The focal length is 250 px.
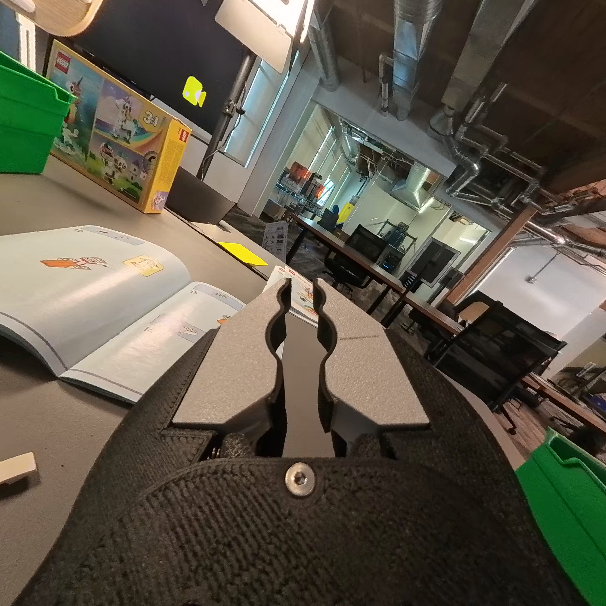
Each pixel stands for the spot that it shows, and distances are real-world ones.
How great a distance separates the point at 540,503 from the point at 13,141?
56.5 cm

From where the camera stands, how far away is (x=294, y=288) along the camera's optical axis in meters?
0.46

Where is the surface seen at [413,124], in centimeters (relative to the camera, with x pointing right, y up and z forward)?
(186.7, 301.2, 429.0)

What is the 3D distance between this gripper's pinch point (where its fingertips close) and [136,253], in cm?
19.0

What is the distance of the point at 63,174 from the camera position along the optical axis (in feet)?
1.17

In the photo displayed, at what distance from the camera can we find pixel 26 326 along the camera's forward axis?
5.28 inches

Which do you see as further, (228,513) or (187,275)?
(187,275)

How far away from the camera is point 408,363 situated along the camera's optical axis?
8.1 cm

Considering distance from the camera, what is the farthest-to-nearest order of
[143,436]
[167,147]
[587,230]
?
[587,230], [167,147], [143,436]

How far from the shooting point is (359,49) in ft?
12.81

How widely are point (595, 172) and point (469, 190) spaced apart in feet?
6.53

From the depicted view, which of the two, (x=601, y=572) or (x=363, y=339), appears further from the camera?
(x=601, y=572)

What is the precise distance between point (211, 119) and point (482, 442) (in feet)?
8.05

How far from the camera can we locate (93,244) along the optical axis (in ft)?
0.76

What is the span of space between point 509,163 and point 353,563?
5592mm

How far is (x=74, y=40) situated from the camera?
113.0cm

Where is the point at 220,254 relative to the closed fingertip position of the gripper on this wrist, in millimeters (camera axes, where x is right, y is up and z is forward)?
(-138, 68, 272)

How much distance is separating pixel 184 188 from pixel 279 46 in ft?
1.43

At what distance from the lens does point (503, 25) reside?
6.790 feet

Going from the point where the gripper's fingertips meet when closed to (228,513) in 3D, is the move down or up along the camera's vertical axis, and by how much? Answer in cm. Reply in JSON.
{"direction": "down", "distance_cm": 5.1}

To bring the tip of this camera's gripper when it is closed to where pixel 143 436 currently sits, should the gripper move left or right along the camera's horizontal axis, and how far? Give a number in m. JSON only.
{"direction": "left", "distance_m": 0.038}

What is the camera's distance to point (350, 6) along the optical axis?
3.23 meters

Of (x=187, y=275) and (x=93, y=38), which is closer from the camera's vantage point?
(x=187, y=275)

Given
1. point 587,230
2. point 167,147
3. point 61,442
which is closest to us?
point 61,442

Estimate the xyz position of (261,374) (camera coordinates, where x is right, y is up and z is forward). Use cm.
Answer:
(-1.3, -2.2, 7.8)

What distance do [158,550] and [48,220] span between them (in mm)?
332

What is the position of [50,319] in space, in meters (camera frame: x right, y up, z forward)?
(-0.145, -0.010, 0.146)
